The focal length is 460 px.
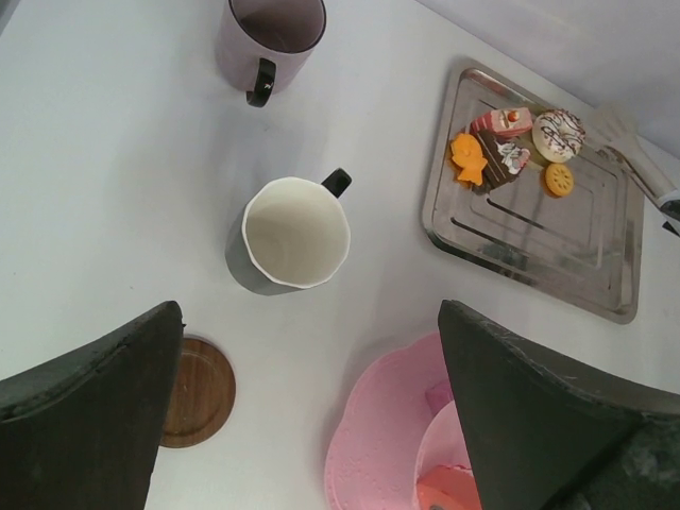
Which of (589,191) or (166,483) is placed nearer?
(166,483)

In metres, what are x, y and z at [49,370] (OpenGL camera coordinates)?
(-0.058, -0.023, -0.088)

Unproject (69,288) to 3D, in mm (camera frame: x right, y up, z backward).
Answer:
(-223, -28, -363)

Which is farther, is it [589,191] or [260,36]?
[589,191]

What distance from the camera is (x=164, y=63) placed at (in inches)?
16.92

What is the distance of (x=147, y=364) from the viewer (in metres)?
0.115

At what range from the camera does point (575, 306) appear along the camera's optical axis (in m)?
0.597

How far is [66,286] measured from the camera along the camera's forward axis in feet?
1.188

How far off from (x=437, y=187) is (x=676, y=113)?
1.333 ft

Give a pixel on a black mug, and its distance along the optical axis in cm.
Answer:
(293, 235), 41.2 cm

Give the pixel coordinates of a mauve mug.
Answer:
(272, 36)

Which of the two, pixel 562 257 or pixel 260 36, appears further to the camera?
pixel 562 257

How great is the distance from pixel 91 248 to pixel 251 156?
0.558ft

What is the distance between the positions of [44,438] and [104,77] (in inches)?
16.52

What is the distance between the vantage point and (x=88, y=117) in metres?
0.392

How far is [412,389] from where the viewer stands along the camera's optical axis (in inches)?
18.33

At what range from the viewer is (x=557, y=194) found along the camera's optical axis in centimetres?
61.0

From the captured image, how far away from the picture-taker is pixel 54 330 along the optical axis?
1.157 ft

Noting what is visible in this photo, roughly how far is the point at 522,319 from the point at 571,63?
0.352 meters
